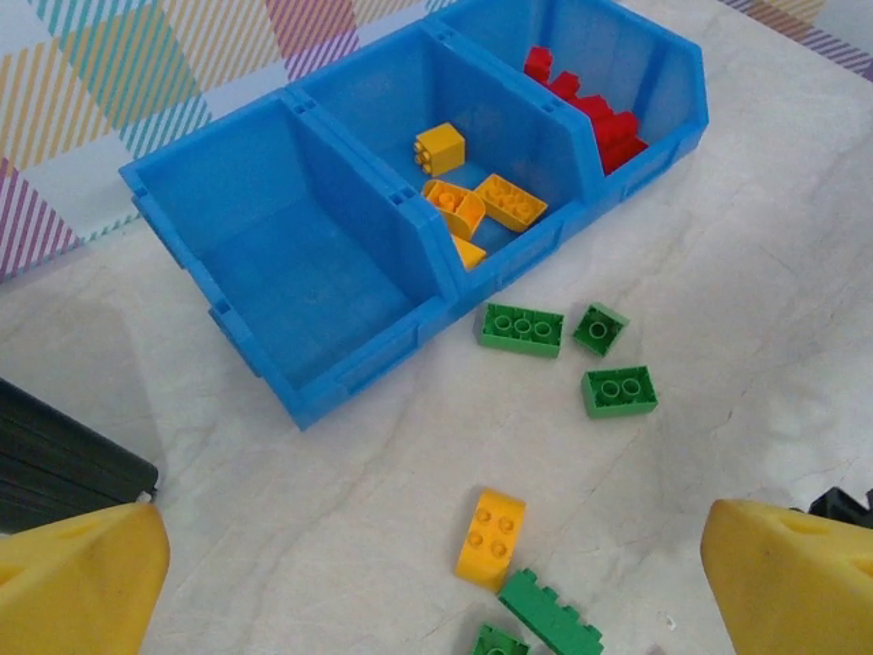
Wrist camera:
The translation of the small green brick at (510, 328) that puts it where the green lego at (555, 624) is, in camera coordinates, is 0.9 cm to the right, 17.6 cm down and 12.0 cm back.
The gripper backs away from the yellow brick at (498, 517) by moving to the left.
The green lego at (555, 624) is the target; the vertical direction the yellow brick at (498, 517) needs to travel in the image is down.
